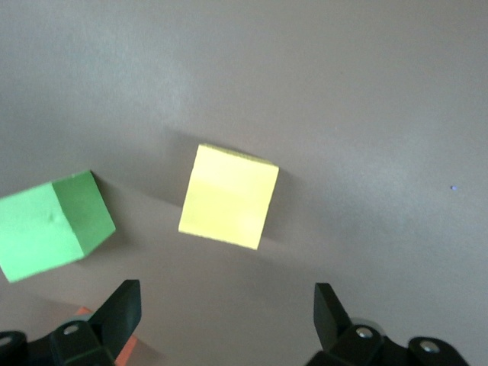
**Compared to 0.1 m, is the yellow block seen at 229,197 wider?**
no

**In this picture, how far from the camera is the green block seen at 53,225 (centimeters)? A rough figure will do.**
21

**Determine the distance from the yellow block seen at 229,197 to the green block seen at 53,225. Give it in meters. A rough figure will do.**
0.13

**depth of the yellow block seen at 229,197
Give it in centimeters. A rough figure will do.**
21

